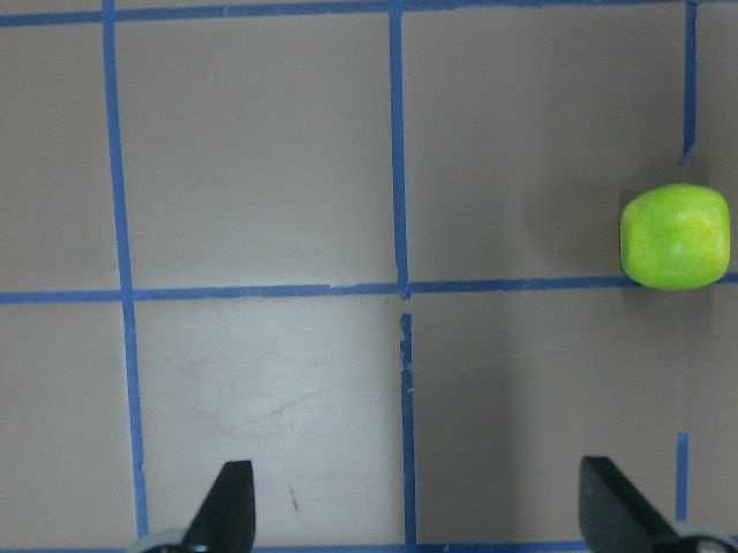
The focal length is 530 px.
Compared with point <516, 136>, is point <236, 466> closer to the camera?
yes

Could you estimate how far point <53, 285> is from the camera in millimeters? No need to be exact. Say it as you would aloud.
four hundred sixty-one millimetres

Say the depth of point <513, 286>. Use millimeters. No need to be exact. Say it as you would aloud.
four hundred fifty-seven millimetres

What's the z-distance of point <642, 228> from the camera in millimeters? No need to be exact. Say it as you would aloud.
three hundred ninety-eight millimetres

